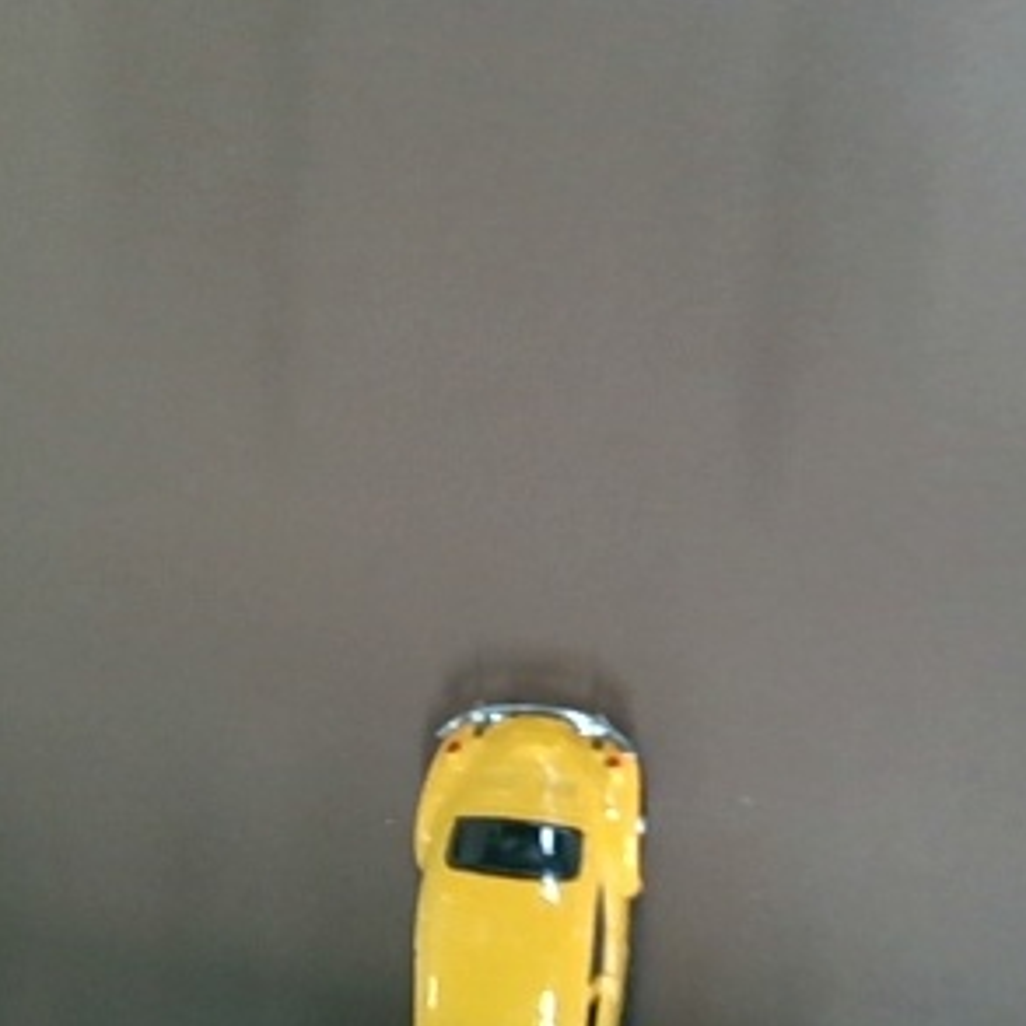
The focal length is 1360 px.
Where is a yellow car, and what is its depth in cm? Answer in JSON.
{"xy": [527, 821], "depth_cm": 26.5}
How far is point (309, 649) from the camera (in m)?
0.29
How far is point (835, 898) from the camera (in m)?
0.29
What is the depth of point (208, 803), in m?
0.30
